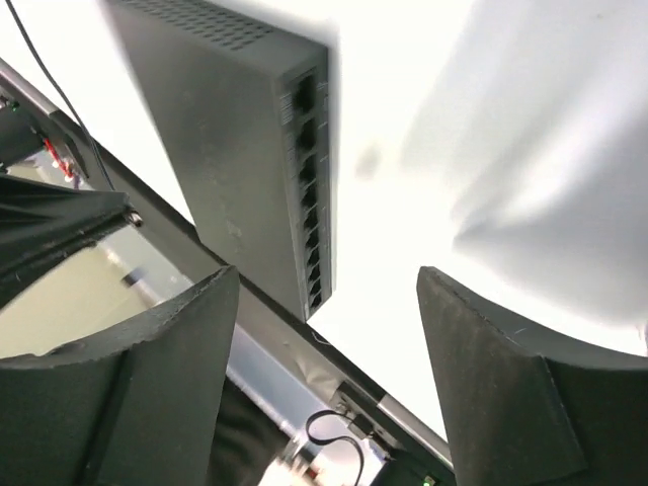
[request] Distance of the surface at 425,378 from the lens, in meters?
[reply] 0.237 m.
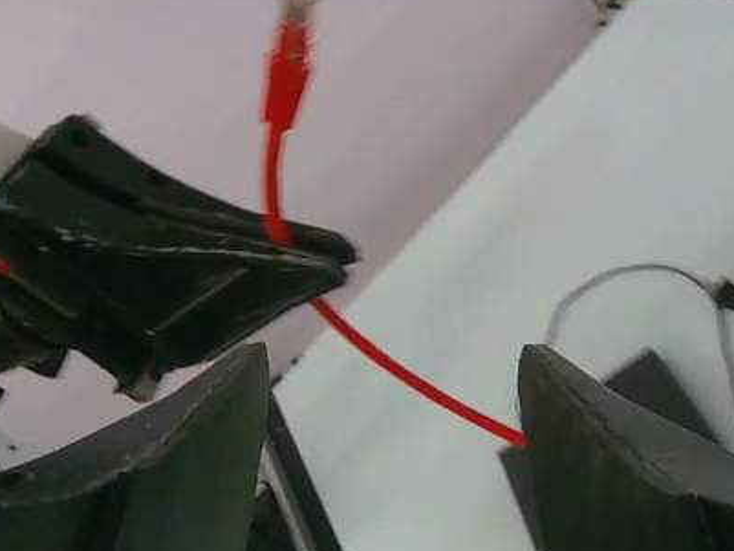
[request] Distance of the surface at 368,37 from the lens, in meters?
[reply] 0.884 m.
